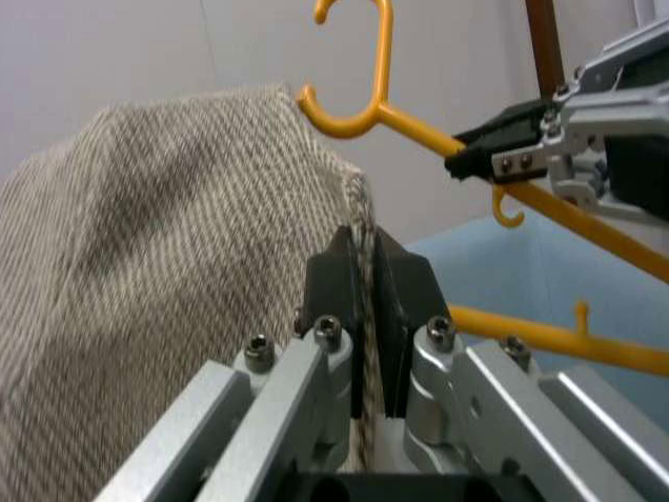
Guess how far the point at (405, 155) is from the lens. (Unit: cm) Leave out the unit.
82.5
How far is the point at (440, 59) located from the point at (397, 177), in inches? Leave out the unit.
9.3
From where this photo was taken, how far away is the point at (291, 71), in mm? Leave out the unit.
785
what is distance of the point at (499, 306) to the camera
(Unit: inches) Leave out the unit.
28.0
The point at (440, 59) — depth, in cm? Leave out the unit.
82.1
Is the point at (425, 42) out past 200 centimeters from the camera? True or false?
false
